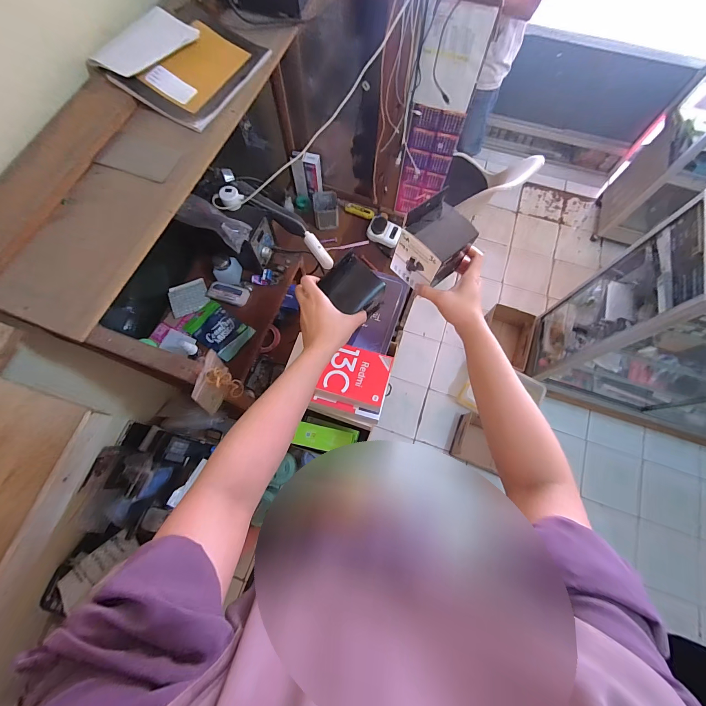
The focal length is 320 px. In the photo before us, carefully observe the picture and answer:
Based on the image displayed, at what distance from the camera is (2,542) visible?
1.120ft

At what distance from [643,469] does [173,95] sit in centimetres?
280.2

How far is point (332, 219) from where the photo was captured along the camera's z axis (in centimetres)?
128.1

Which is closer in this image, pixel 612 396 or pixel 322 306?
pixel 322 306

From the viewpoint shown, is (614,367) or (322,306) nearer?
(322,306)

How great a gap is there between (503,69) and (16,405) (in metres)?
2.44

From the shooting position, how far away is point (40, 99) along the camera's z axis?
0.56 m

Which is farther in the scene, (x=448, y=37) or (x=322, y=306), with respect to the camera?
(x=448, y=37)

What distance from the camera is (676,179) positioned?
76.63 inches

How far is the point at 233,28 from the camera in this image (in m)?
0.59

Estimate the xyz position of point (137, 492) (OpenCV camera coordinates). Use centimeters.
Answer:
(-57.1, 37.0, 86.2)

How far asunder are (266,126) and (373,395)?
1062mm

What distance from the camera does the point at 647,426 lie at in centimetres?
202.2

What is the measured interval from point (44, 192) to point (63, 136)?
103 mm

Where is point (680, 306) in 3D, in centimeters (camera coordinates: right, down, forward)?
(101.7, -14.4, 100.5)

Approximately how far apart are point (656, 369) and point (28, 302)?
2.21m

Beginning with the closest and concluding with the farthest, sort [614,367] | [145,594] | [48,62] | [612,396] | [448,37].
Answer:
[145,594] < [48,62] < [448,37] < [614,367] < [612,396]

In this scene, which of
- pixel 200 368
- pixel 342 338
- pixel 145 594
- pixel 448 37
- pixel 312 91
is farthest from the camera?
pixel 312 91

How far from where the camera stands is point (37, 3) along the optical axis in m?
0.51

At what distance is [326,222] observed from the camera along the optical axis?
1.29 metres

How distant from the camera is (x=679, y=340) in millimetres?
1339

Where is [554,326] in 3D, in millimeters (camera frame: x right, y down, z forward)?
(1184, -154, 1906)

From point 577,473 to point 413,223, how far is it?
217.6cm
